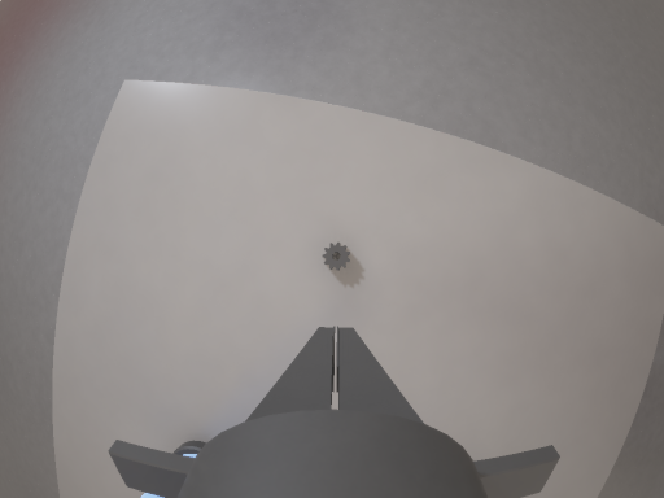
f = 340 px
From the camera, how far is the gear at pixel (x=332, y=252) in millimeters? 367mm
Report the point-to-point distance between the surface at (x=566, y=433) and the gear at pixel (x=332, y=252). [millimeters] 416mm
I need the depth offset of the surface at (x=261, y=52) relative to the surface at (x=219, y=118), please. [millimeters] 994mm
